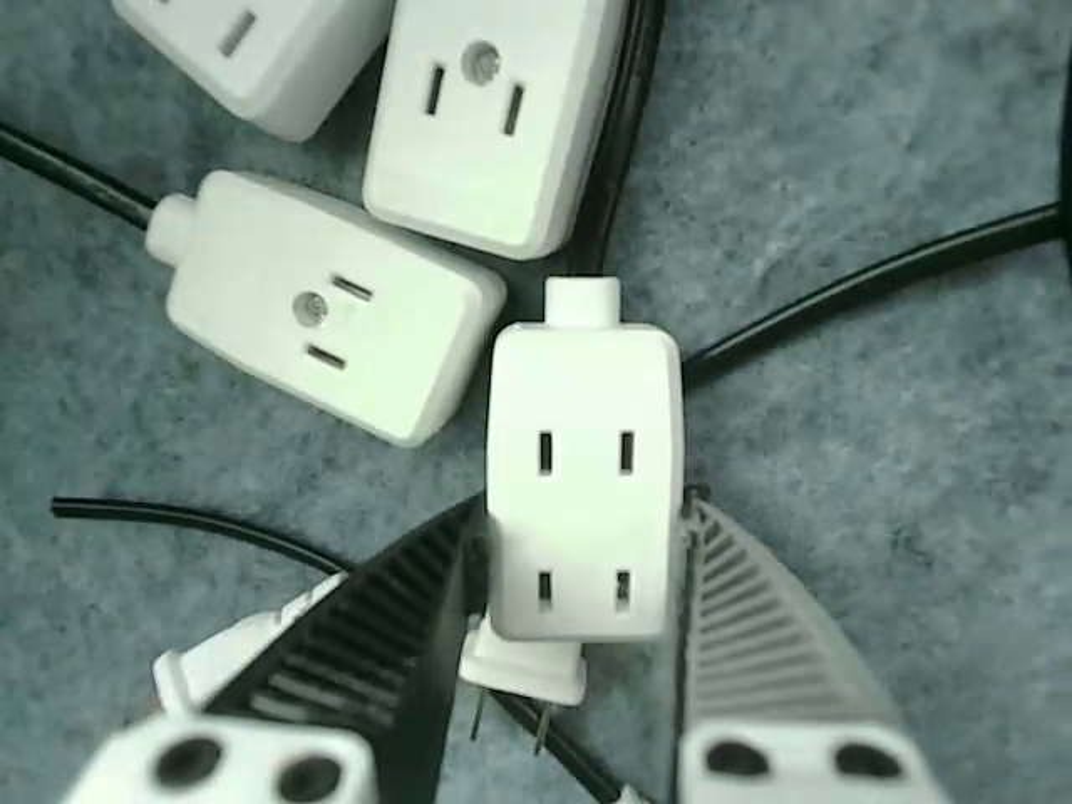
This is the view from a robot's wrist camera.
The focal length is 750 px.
true width of the white outlet socket - 28 mm
the white outlet socket estimated length - 54 mm
depth of the two-prong plug - 124 mm
